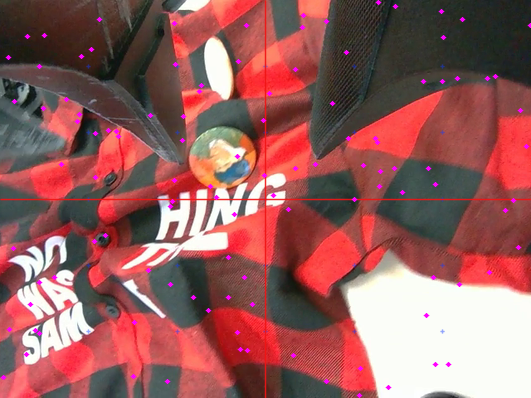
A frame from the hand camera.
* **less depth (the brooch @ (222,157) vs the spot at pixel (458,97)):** the spot at pixel (458,97)
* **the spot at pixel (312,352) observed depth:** 20 cm
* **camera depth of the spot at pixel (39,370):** 32 cm
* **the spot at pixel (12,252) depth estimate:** 33 cm
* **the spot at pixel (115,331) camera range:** 29 cm
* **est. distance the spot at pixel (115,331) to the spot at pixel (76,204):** 11 cm
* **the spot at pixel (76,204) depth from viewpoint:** 30 cm
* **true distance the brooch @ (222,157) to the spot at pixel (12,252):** 26 cm
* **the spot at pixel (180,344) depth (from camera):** 24 cm
